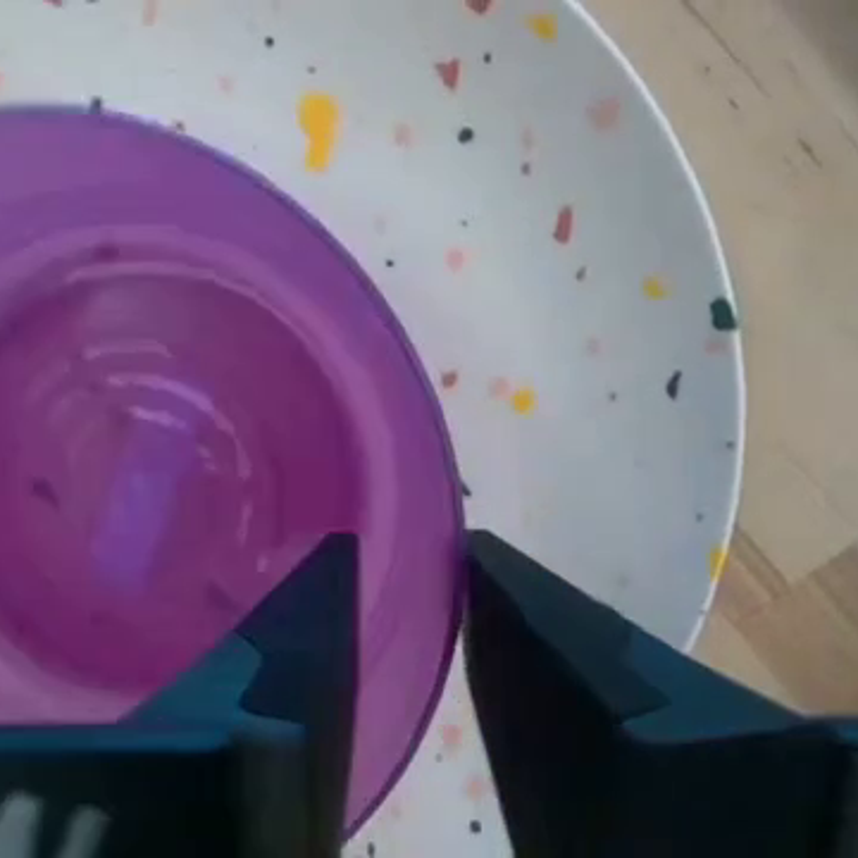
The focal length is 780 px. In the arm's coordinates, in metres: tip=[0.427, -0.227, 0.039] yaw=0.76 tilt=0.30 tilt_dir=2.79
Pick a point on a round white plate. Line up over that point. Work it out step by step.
Round white plate: pixel (449, 120)
Spot straight below the gripper: (417, 534)
Error right in the picture ~ 0.005 m
Error up in the picture ~ 0.072 m
Picture right, in the arm's axes = (cos(yaw), sin(yaw)) = (cos(0.76), sin(0.76)) = (0.725, 0.689)
Picture up, in the arm's axes = (-sin(yaw), cos(yaw)) = (-0.689, 0.725)
Move = error right * picture right + error up * picture up = 0.005 * (0.725, 0.689) + 0.072 * (-0.689, 0.725) = (-0.046, 0.056) m
New position = tip + move = (0.427, -0.227) + (-0.046, 0.056) = (0.381, -0.171) m
Distance to move = sqrt((-0.046)**2 + 0.056**2) = 0.072 m
Lined up already (within 0.02 m)? 0.072 >= 0.02, so no
